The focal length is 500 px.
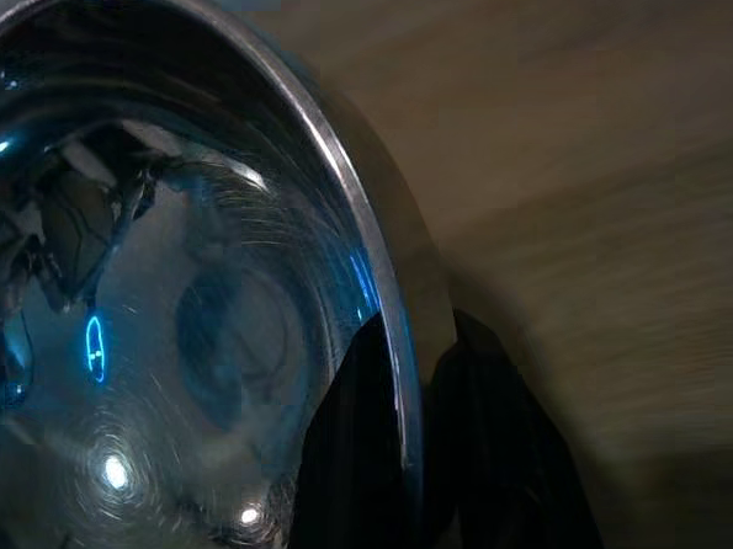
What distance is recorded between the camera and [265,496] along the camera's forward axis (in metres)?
0.13

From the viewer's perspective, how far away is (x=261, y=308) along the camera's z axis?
0.13 meters

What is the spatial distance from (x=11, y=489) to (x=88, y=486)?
0.080 feet

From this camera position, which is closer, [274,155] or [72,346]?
[274,155]

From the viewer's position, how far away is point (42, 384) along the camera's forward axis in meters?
0.15

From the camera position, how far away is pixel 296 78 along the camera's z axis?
0.07 m

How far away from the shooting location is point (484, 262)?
0.16m

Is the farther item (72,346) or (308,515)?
(72,346)

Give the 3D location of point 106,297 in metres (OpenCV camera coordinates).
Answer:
(-0.078, 0.007, 0.148)

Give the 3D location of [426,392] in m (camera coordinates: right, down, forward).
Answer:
(0.009, 0.017, 0.072)

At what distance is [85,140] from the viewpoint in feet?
0.46

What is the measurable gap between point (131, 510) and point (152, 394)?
0.114 ft

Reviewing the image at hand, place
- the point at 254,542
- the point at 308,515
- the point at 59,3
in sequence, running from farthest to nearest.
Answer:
1. the point at 254,542
2. the point at 59,3
3. the point at 308,515

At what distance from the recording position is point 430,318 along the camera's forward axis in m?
0.08

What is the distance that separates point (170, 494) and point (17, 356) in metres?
0.07

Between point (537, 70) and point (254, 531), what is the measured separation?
19.9 cm

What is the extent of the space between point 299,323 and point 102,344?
6.8 centimetres

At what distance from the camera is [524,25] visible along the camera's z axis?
0.23m

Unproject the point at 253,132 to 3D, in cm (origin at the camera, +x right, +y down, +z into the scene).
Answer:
(-2.7, -3.3, 11.6)

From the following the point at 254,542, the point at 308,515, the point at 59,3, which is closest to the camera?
the point at 308,515

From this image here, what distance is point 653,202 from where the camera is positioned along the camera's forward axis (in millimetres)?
147

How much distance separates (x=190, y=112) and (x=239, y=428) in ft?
0.27

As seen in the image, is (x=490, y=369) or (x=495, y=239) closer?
(x=490, y=369)
